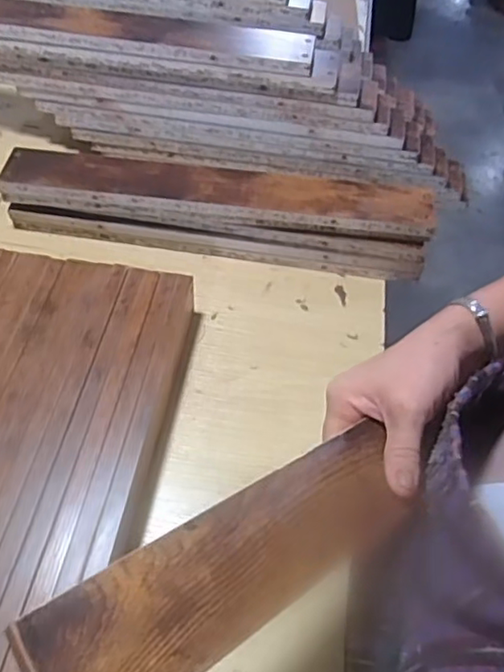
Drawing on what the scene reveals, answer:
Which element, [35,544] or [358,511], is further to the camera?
[35,544]

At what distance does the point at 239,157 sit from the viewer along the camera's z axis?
0.75m

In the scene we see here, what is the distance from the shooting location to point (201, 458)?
55.3 centimetres

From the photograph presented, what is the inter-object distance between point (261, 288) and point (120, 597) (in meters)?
0.44

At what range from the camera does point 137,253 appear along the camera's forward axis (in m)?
0.70

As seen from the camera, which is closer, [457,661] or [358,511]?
[457,661]

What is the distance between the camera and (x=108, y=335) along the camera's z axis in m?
0.56

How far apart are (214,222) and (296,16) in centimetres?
27.9

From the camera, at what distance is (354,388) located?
1.349 feet

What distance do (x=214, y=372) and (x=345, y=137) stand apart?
0.32 m

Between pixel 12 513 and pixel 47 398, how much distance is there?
0.319 feet

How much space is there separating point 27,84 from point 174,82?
0.18m

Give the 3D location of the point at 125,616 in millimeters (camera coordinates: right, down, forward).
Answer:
(-57, 123, 284)

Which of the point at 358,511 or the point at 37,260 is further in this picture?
the point at 37,260

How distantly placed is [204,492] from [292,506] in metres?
0.20

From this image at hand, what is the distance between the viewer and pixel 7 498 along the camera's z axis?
0.47 meters

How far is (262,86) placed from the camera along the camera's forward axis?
26.17 inches

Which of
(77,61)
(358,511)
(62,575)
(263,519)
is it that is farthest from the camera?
(77,61)

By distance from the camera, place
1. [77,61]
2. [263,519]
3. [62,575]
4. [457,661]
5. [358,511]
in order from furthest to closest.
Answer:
[77,61], [62,575], [358,511], [263,519], [457,661]

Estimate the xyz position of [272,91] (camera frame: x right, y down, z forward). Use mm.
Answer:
(22, -275, 670)

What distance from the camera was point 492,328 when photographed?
17.05 inches

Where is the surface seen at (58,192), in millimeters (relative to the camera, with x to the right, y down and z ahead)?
(-208, -155, 644)

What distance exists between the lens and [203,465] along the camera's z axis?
55.0cm
